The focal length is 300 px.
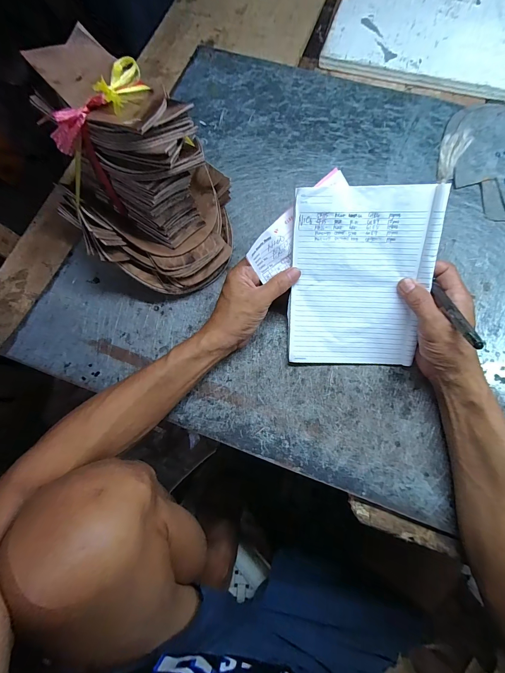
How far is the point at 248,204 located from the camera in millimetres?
445

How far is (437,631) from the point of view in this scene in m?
0.972

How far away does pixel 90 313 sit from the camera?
15.64 inches

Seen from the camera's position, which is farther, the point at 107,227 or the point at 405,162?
the point at 405,162

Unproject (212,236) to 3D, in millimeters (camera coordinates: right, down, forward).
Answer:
(-51, -129, 386)

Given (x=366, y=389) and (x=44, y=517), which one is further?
(x=366, y=389)

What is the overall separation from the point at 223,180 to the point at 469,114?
425 mm

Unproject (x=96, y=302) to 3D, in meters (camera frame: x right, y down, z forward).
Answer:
(-0.211, -0.046, 0.403)

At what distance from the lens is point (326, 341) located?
362 mm

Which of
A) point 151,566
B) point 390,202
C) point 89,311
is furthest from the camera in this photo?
point 89,311

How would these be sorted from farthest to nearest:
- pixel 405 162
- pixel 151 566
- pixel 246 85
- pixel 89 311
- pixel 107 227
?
pixel 246 85 → pixel 405 162 → pixel 89 311 → pixel 107 227 → pixel 151 566

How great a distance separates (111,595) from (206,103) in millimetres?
645

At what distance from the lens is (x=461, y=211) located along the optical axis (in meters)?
0.431

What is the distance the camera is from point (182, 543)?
305 mm

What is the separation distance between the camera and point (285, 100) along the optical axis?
1.653 feet

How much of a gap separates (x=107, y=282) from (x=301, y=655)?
581 millimetres

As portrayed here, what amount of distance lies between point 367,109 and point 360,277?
0.352m

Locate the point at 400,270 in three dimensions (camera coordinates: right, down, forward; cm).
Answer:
(16.5, -7.3, 33.1)

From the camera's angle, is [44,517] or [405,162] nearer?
[44,517]

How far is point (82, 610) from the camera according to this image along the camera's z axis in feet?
0.666

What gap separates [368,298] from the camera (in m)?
0.347

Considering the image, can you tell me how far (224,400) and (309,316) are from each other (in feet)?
0.473

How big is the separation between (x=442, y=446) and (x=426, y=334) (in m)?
0.131
